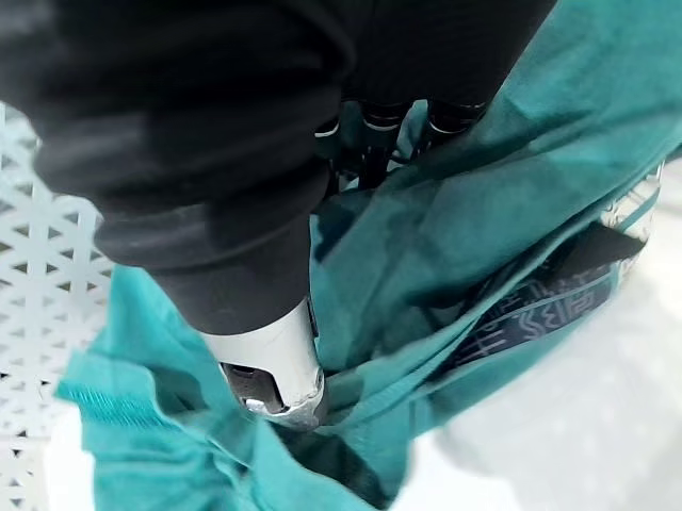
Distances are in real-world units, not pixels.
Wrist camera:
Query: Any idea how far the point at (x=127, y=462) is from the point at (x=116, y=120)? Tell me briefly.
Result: Looks like 150 mm.
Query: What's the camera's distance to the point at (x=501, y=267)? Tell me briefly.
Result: Somewhere near 110 mm.
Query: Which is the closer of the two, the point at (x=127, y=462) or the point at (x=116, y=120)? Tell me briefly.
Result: The point at (x=116, y=120), it seems.
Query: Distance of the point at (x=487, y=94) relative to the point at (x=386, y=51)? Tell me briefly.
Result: Approximately 27 mm.
